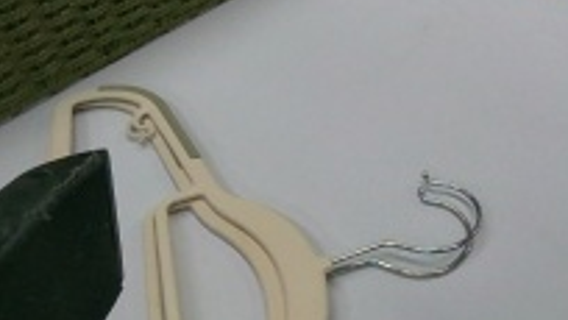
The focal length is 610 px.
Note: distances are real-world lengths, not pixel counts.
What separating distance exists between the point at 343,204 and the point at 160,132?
0.134 m

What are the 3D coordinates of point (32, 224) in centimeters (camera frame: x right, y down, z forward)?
(-2.9, 0.7, 7.3)

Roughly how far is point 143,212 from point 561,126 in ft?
0.763

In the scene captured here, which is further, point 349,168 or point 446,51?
point 446,51

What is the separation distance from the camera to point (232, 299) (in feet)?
0.919

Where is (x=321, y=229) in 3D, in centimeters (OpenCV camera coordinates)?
(1.9, 3.4, 30.1)

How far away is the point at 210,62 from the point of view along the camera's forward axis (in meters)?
0.442

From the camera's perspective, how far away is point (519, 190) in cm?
29.1

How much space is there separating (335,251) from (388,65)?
0.156m

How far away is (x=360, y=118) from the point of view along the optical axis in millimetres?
360

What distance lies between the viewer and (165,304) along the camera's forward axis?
0.933 feet

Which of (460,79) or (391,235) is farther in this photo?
(460,79)

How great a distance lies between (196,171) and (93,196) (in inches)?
10.41

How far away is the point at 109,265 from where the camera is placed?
0.091m

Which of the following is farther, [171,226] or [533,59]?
[533,59]

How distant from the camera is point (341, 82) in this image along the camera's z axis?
392 millimetres

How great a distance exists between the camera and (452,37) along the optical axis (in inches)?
15.95

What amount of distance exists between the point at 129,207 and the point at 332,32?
196 mm

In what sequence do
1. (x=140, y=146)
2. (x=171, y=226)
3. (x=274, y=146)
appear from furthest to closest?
(x=140, y=146)
(x=274, y=146)
(x=171, y=226)

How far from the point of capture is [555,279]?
25.0cm

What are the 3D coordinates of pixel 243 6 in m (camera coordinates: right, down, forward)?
(-0.032, -0.126, 0.497)

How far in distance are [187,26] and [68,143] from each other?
0.148 m

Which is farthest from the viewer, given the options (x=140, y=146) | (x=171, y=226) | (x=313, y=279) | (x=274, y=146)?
(x=140, y=146)
